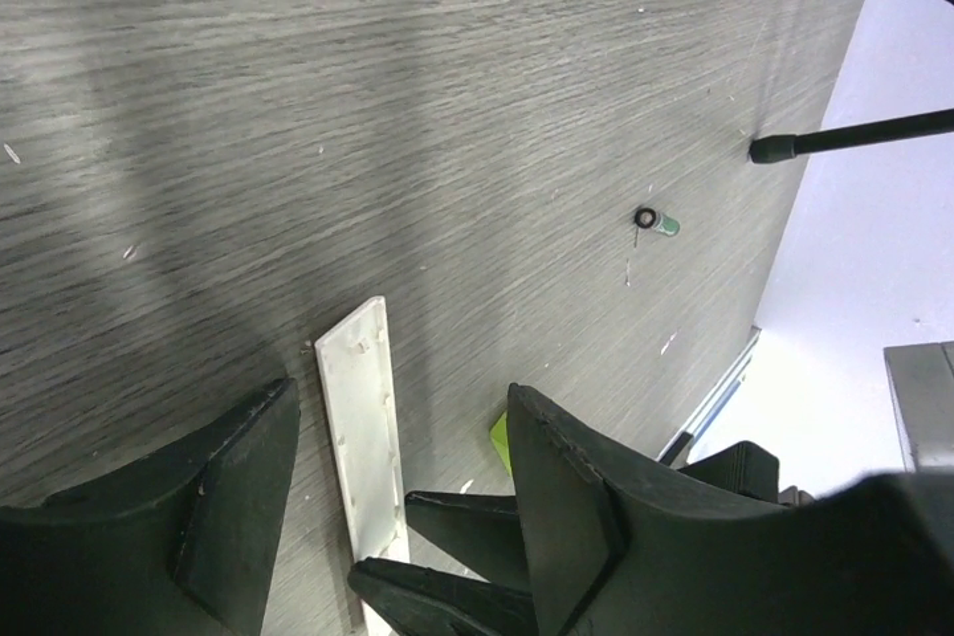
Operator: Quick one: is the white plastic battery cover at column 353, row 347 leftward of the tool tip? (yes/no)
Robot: Yes.
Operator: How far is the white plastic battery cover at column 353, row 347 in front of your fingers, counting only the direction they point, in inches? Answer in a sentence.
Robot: The remaining forward travel before the fingers are even with the white plastic battery cover at column 353, row 347 is 0.6 in.
